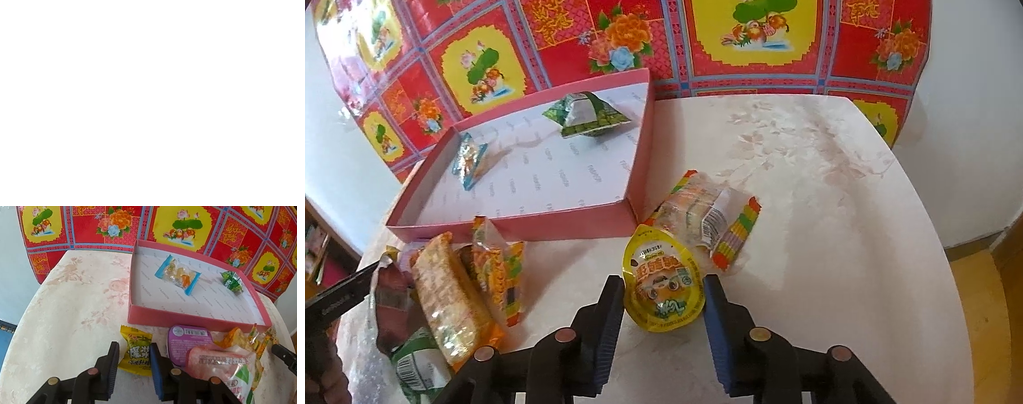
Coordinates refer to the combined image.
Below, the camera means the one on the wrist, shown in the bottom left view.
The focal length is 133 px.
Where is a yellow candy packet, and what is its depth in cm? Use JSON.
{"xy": [137, 351], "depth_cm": 11.5}
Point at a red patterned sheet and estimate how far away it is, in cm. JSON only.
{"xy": [116, 207], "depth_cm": 18.0}
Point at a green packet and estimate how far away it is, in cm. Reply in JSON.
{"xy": [232, 282], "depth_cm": 21.5}
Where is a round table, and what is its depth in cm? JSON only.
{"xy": [62, 315], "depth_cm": 14.5}
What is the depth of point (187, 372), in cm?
9.6
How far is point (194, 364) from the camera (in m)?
0.093
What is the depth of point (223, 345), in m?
0.117
